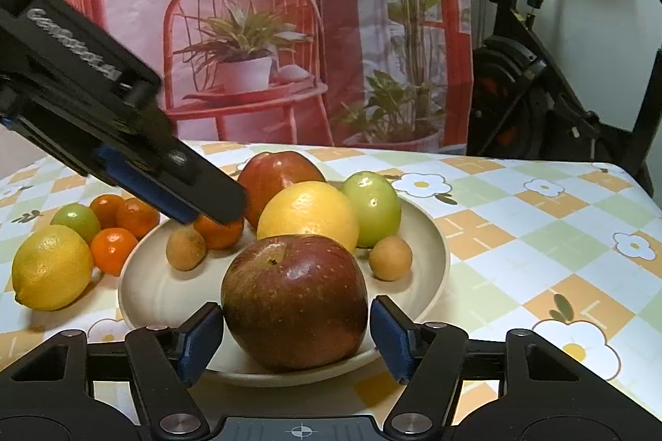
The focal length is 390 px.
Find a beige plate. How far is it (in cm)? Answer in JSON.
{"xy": [155, 294], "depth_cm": 23.5}
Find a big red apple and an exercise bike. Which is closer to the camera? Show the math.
Big red apple: pixel (293, 294), depth: about 12.5 cm
Exercise bike: pixel (526, 113), depth: about 104.5 cm
Comparison: 12.5 < 104.5
Closer: big red apple
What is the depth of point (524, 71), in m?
0.984
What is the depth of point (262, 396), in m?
0.169
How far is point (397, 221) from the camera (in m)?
0.247
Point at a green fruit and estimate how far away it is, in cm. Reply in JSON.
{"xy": [372, 194], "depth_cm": 24.2}
